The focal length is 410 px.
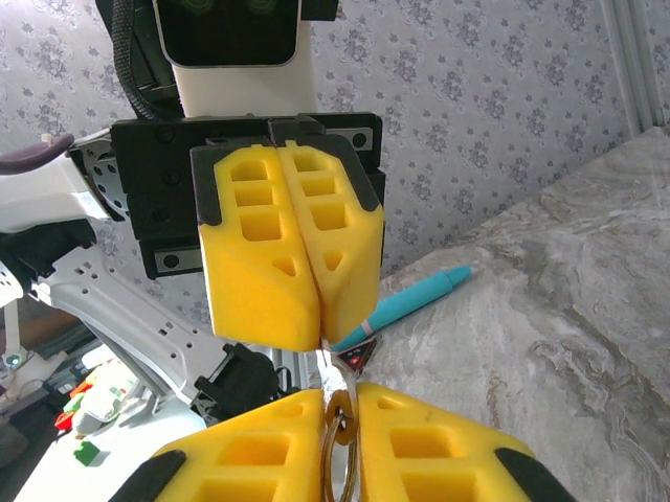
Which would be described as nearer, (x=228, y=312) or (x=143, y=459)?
(x=228, y=312)

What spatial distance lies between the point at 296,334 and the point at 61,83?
0.683m

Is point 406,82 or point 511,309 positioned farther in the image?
point 406,82

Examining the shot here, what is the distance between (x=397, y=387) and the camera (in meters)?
0.492

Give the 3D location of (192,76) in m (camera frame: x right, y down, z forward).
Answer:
(-0.051, -0.062, 0.143)

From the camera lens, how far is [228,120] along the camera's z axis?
14.2 cm

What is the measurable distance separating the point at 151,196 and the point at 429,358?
1.413ft

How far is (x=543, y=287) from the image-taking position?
510 mm

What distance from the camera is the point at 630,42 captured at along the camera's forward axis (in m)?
0.676

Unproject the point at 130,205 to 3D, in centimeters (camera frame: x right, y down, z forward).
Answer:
(-7.4, -1.6, 14.5)

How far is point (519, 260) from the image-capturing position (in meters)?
0.578

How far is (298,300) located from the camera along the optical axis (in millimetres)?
92

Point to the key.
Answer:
(333,367)

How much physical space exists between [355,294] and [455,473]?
52 millimetres

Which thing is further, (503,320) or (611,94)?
(611,94)

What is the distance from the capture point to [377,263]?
0.376 ft

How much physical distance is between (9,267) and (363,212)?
1.349ft

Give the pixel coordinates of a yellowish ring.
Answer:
(338, 446)

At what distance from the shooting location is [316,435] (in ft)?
0.229
